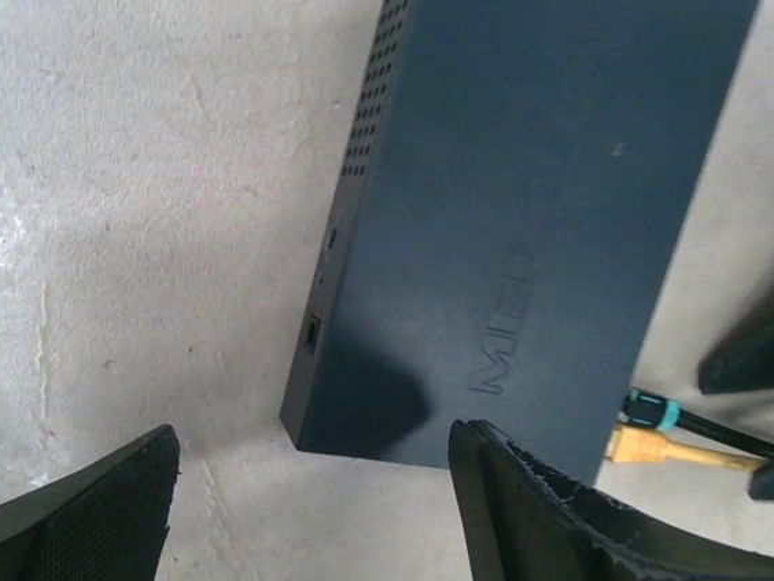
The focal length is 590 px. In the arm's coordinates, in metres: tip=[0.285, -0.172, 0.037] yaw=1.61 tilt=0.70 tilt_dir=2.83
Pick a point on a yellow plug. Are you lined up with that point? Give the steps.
Yellow plug: pixel (640, 445)
Going straight down, the gripper lands at: (320, 425)
Offset right in the image ≈ 0.113 m
Offset up in the image ≈ -0.021 m
Image right, in the arm's axes = (cos(yaw), sin(yaw)) = (cos(1.61), sin(1.61)) = (-0.039, 0.999)
Image up, in the arm's axes = (-sin(yaw), cos(yaw)) = (-0.999, -0.039)
Move = offset right × image right + offset up × image up = 0.113 × (-0.039, 0.999) + (-0.021) × (-0.999, -0.039) = (0.017, 0.114) m
Target = tip + move = (0.285, -0.172) + (0.017, 0.114) = (0.302, -0.058) m
Length of the move = √(0.017² + 0.114²) = 0.115 m
Lined up (within 0.02 m)? 0.115 ≥ 0.02, so no
